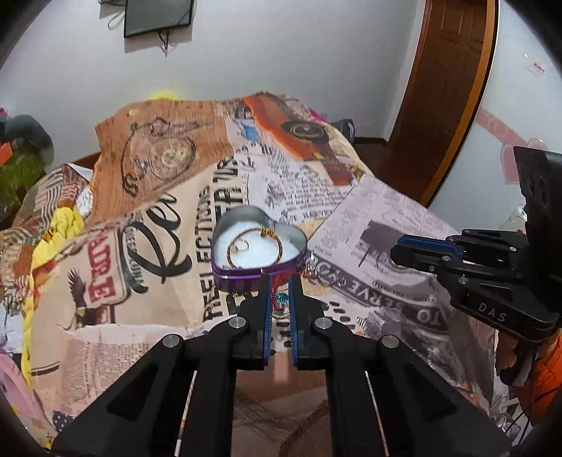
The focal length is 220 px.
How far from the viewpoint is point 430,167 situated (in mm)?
1560

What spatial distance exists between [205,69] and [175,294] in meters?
1.350

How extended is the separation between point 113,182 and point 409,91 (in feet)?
7.463

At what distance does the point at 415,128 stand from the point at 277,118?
65.26 inches

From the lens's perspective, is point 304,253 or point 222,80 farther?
point 222,80

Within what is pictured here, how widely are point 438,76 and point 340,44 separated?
910 millimetres

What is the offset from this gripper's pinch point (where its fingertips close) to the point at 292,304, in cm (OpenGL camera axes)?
(0.5, 0.0, 3.7)

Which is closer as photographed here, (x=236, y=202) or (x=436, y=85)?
(x=236, y=202)

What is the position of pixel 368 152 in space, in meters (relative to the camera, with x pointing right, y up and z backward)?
(0.832, 0.703, -1.860)

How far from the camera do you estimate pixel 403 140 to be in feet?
5.830

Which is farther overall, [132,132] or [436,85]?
[436,85]

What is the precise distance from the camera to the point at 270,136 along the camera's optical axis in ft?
1.953

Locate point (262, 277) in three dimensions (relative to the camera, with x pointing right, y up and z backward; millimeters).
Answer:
(-11, -28, -115)

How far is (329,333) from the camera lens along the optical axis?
72 mm

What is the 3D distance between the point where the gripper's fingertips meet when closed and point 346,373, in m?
0.081

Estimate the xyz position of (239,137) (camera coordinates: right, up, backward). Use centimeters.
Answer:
(-10.7, 22.4, -50.3)

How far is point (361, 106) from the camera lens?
1638mm

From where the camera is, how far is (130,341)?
0.463ft

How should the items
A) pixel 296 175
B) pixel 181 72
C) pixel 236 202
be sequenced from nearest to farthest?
pixel 236 202, pixel 296 175, pixel 181 72

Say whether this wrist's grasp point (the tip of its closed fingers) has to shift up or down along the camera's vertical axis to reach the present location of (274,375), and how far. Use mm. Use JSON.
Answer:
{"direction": "down", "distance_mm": 76}

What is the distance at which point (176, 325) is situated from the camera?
0.172 metres

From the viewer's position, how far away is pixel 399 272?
22.7 cm

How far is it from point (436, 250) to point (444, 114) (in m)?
1.936

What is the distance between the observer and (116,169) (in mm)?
425

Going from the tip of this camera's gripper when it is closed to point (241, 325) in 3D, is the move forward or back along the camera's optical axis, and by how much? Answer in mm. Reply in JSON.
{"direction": "back", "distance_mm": 53}

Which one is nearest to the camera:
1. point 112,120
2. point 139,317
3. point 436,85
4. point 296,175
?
point 139,317

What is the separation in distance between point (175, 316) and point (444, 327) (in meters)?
0.265
